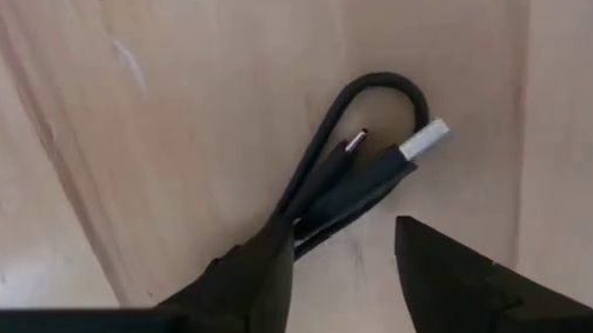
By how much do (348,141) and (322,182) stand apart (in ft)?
0.05

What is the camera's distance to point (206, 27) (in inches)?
4.09

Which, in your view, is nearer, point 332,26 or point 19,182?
point 332,26

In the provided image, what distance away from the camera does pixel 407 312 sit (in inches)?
5.49

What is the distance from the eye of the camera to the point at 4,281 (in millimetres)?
140

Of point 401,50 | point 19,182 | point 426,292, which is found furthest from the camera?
point 19,182

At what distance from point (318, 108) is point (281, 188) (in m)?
0.03

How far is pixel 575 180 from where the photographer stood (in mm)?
117

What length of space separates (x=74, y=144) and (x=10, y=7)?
3.9 centimetres

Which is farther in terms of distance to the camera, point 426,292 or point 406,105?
point 406,105

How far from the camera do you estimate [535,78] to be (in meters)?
0.10

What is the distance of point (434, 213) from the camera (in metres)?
0.12

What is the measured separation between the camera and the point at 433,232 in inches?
3.59

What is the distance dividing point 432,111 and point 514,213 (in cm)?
4.7

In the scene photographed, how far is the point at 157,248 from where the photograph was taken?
0.13 metres

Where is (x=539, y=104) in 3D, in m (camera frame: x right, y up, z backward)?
(0.071, 0.018, -0.108)

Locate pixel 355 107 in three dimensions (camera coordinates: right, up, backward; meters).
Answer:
(0.017, 0.017, -0.109)
